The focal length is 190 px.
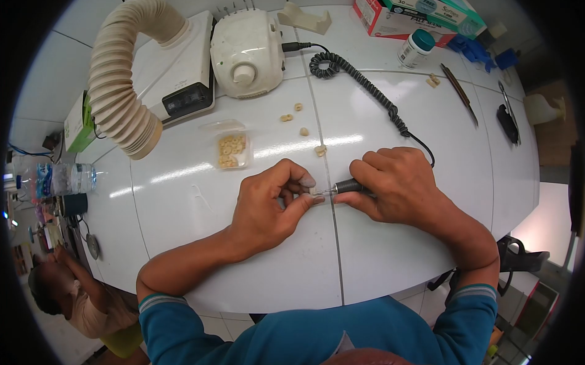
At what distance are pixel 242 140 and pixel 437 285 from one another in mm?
1553

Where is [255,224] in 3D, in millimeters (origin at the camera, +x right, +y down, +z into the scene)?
(-42, 48, 211)

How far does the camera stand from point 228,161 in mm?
279

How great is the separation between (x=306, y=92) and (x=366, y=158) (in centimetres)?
13.7

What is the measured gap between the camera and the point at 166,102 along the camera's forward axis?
22.6 cm

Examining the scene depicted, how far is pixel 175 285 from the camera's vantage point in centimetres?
23.8

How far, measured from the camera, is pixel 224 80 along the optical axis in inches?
9.07

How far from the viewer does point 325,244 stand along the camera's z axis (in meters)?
0.28

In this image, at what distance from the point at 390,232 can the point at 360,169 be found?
0.13 metres

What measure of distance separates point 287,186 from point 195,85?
0.657ft

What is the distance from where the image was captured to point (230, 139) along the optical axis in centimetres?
27.7

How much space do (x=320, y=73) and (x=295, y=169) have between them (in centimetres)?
16.5

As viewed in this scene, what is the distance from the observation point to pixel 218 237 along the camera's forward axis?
249 millimetres

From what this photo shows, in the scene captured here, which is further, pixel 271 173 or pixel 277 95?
pixel 277 95

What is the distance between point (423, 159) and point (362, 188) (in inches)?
3.74

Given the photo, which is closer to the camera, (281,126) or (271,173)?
(271,173)

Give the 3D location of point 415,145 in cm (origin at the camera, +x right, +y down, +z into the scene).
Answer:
(20.4, -6.3, 26.1)

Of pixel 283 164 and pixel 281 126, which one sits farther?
pixel 281 126

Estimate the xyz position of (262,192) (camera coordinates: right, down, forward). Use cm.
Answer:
(-3.2, 1.0, 20.4)

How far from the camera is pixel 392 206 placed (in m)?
0.20

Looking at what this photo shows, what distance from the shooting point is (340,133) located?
0.886ft
